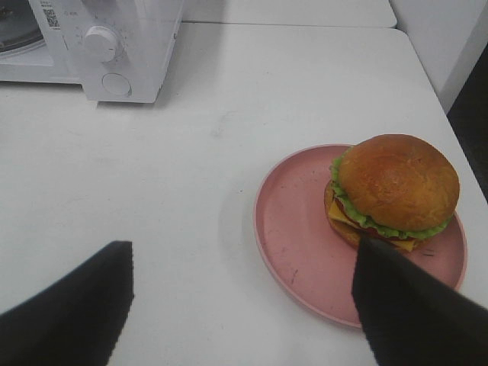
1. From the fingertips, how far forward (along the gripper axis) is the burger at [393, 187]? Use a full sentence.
Projected onto the approach axis, the distance from the fingertips to the burger at [393, 187] comes to 18.9 cm.
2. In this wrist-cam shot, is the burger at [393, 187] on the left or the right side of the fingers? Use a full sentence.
In the photo, the burger at [393, 187] is found to the right of the gripper.
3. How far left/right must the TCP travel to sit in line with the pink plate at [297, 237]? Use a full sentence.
Measured sideways from the fingers, the position of the pink plate at [297, 237] is 6.0 cm to the right.
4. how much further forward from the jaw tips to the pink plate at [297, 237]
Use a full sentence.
The approach depth from the fingertips to the pink plate at [297, 237] is about 23.9 cm.
